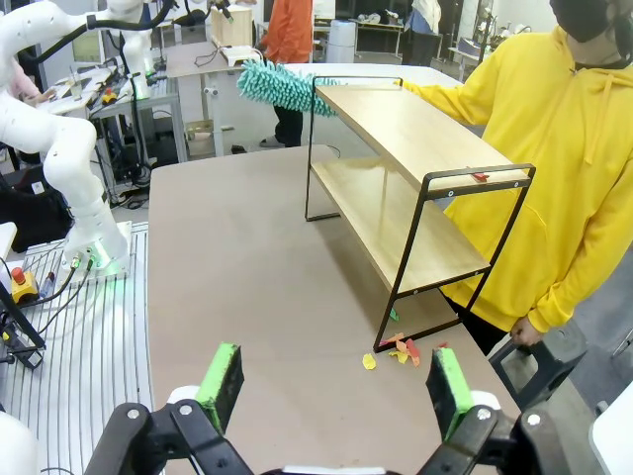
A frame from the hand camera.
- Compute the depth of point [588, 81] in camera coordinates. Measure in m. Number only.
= 0.370
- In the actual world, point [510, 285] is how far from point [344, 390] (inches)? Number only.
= 13.8
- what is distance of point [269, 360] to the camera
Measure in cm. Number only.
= 59.8
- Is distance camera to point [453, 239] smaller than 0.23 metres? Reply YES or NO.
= NO
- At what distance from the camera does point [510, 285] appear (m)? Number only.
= 0.582
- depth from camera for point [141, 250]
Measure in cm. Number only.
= 101.9
